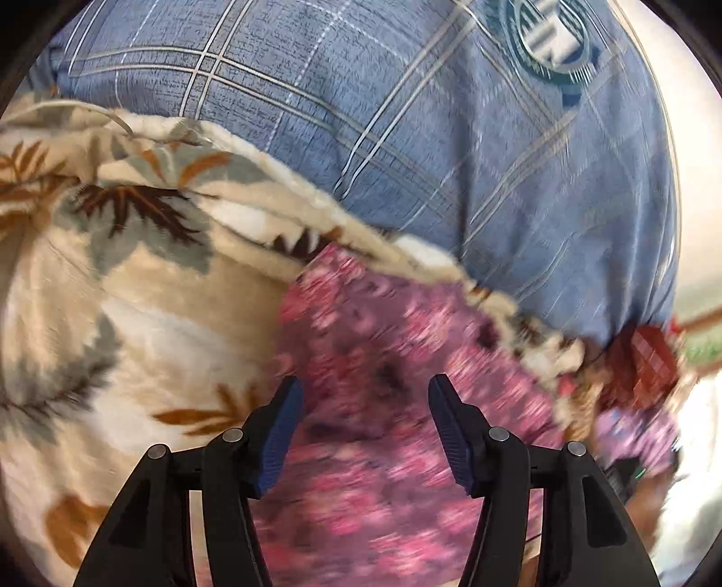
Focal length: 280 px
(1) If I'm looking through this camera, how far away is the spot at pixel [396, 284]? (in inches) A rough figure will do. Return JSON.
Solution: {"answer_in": 8}
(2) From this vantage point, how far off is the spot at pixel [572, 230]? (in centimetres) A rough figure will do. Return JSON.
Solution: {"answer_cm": 26}
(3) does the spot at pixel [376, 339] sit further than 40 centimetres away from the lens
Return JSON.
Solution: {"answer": false}
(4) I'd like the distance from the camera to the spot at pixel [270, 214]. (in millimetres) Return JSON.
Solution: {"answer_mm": 176}
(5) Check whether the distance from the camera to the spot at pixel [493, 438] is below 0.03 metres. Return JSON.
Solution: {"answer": false}
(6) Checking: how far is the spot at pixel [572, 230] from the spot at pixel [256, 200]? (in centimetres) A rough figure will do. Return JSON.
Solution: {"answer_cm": 33}
